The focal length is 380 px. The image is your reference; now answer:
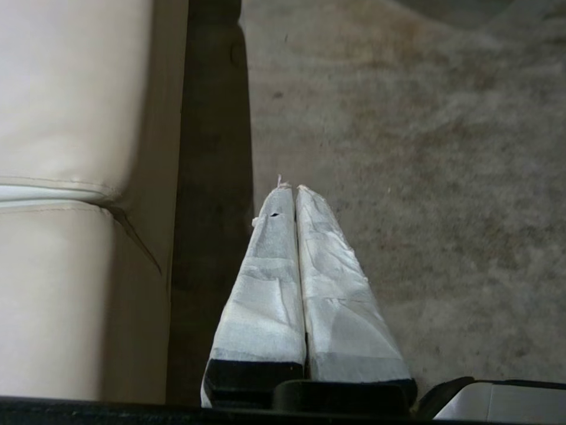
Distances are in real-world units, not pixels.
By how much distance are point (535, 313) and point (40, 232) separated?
78.9 cm

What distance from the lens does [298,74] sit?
0.926m

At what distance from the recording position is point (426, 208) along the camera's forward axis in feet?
2.594

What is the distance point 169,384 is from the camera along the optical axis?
24.29 inches

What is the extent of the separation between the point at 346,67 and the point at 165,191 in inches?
25.12

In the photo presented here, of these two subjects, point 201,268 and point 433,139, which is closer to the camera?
point 201,268

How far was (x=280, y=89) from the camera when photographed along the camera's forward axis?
2.959ft

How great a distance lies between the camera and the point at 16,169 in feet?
0.968

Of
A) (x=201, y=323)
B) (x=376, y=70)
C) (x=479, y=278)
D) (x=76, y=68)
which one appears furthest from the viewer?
(x=376, y=70)

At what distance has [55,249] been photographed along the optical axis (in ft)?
0.885

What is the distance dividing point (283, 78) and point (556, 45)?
27.54 inches

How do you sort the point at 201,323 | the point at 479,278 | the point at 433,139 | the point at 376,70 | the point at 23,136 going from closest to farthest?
the point at 23,136 → the point at 201,323 → the point at 479,278 → the point at 433,139 → the point at 376,70

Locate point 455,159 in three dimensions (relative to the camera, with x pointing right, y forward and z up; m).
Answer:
(0.367, 0.846, 0.114)

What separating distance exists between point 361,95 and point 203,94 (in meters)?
0.368

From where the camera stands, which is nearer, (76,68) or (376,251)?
(76,68)

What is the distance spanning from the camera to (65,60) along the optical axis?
348 mm

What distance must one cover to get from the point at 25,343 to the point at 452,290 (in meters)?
0.684

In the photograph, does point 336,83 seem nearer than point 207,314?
No

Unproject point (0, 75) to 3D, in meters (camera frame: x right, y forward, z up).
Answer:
(-0.259, 0.332, 0.125)

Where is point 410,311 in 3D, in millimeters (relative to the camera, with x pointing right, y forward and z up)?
(226, 700, -178)

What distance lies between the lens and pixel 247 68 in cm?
92.5

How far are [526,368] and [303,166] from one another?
0.539 meters

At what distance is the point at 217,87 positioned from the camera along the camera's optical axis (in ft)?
2.935
